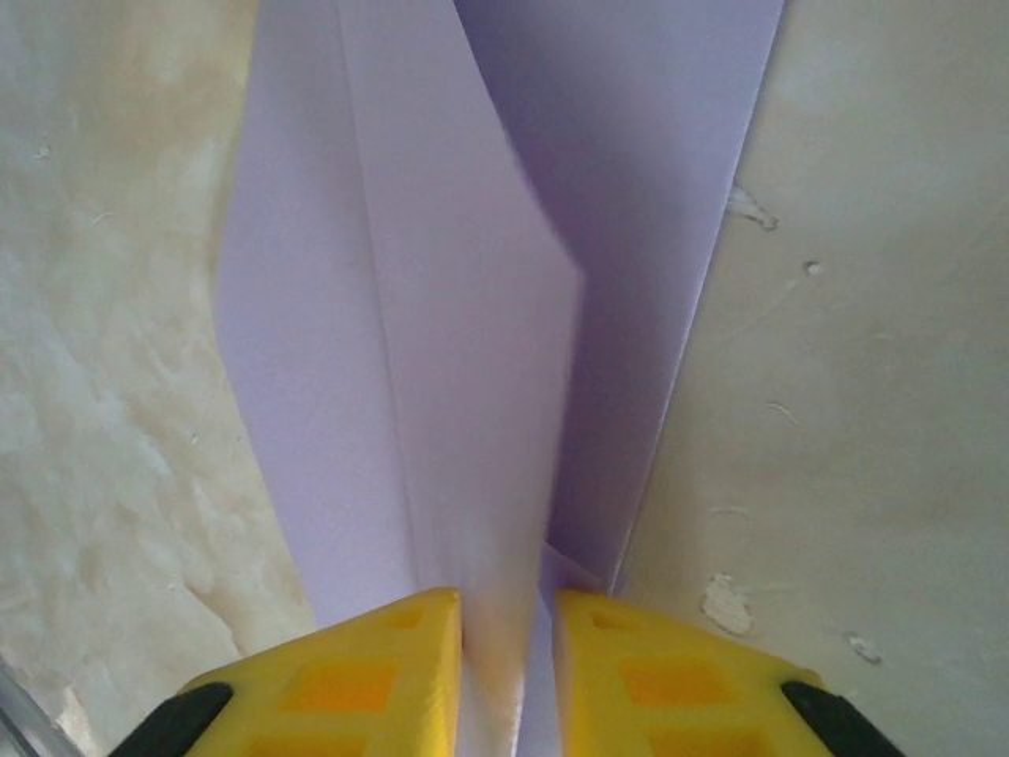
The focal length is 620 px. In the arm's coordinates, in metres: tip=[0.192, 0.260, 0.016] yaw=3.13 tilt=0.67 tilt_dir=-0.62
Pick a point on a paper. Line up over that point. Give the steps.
Paper: pixel (404, 324)
Going straight down, the gripper lands at: (528, 605)
Offset right in the image ~ -0.024 m
Offset up in the image ~ 0.045 m
Image right, in the arm's axes = (cos(yaw), sin(yaw)) = (cos(3.13), sin(3.13)) = (-1.000, 0.012)
Image up, in the arm's axes = (-sin(yaw), cos(yaw)) = (-0.012, -1.000)
Move = offset right * image right + offset up * image up = -0.024 * (-1.000, 0.012) + 0.045 * (-0.012, -1.000) = (0.023, -0.045) m
Target = tip + move = (0.192, 0.260) + (0.023, -0.045) = (0.215, 0.215) m
Length of the move = sqrt(0.023**2 + (-0.045)**2) = 0.051 m
Lined up already (within 0.02 m)? 0.051 >= 0.02, so no
